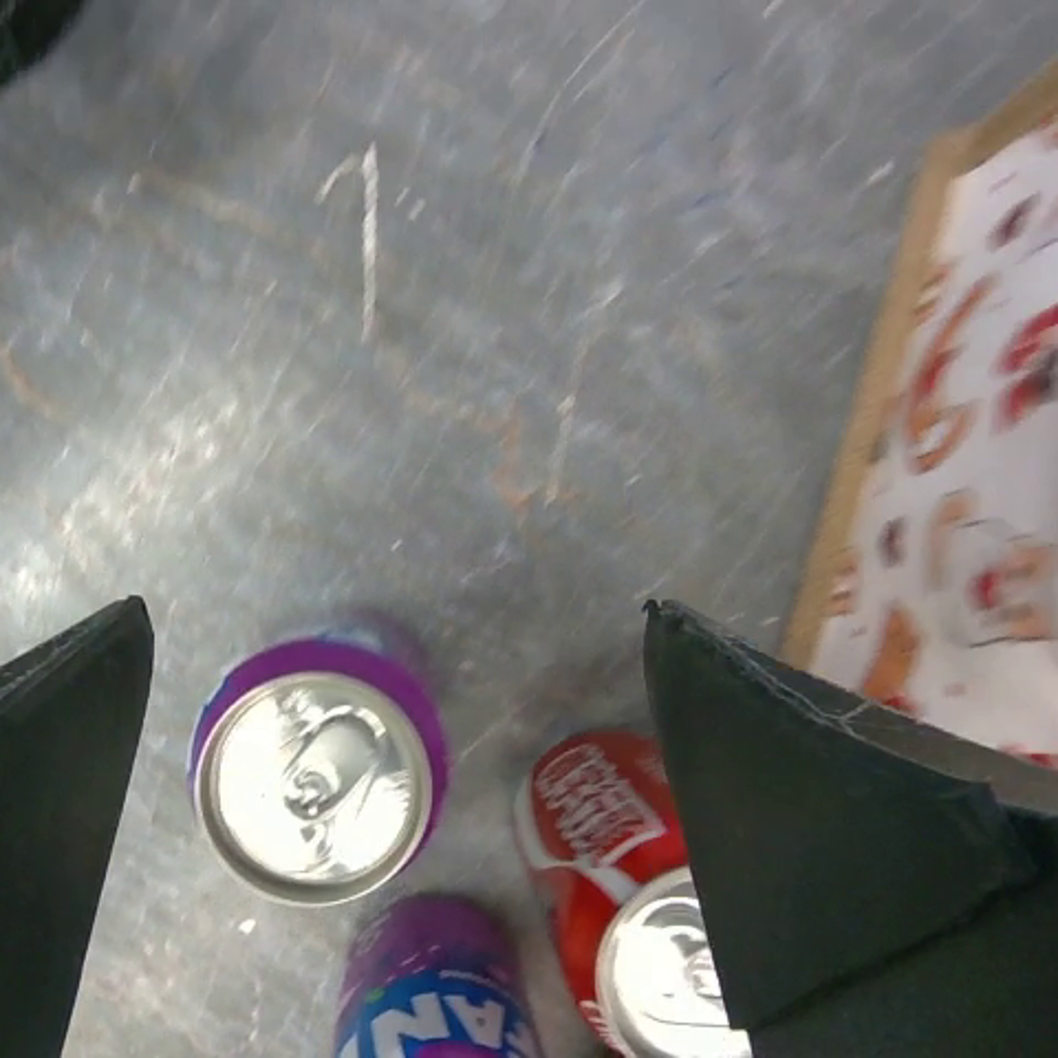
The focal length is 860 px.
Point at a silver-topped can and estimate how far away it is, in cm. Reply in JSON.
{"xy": [320, 759], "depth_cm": 19.7}
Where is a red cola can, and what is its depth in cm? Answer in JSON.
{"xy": [598, 836], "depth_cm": 22.3}
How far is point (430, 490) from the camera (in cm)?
31.2
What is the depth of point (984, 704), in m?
0.21
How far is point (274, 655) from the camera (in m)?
0.21
